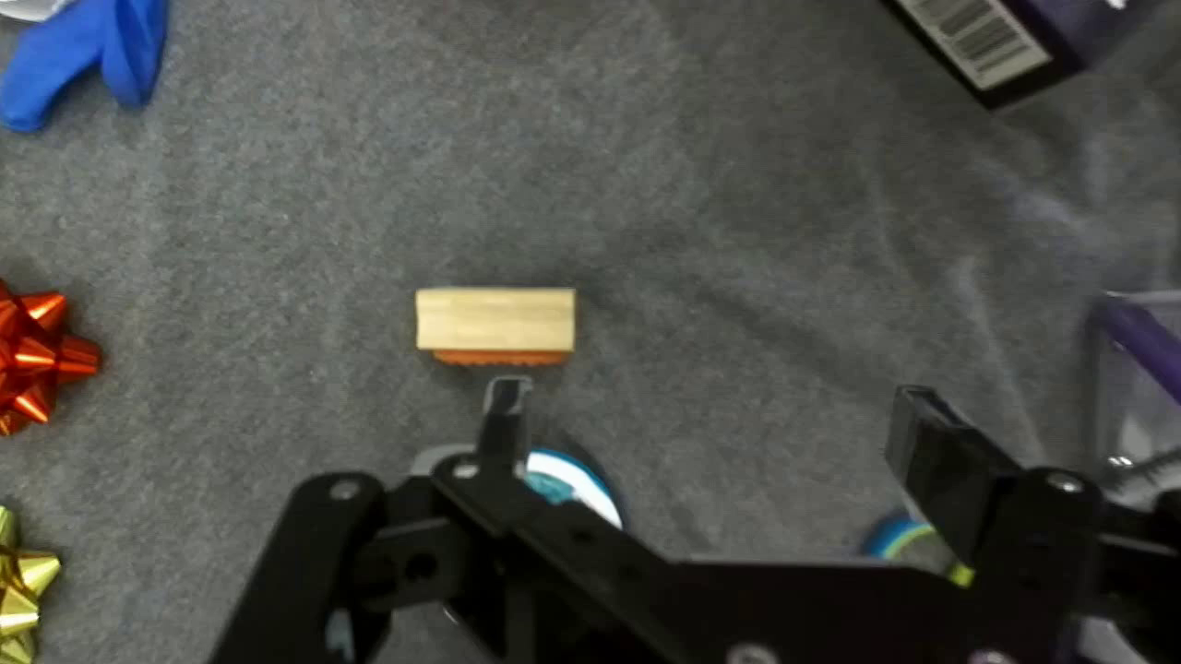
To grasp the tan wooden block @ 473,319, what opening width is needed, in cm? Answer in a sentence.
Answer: Edge to edge, the tan wooden block @ 473,319 spans 2.2 centimetres.
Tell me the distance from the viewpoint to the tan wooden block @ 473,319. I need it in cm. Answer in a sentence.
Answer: The distance between the lens and the tan wooden block @ 473,319 is 23.1 centimetres.
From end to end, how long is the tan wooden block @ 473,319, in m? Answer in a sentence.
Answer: End to end, the tan wooden block @ 473,319 spans about 0.054 metres.
